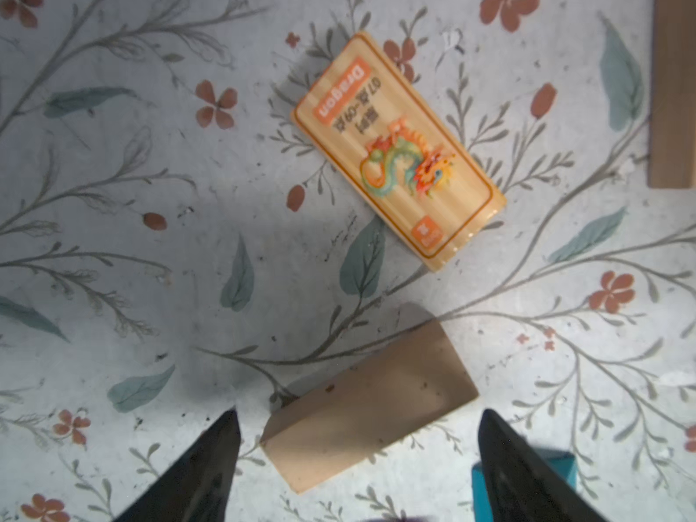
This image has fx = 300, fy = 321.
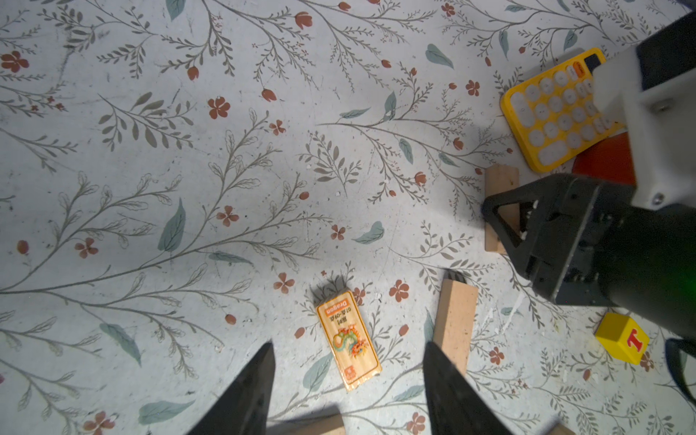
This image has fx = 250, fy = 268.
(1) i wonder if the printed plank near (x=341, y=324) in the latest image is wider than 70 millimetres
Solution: no
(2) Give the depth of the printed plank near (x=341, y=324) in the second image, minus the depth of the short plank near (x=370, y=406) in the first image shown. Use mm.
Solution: 76 millimetres
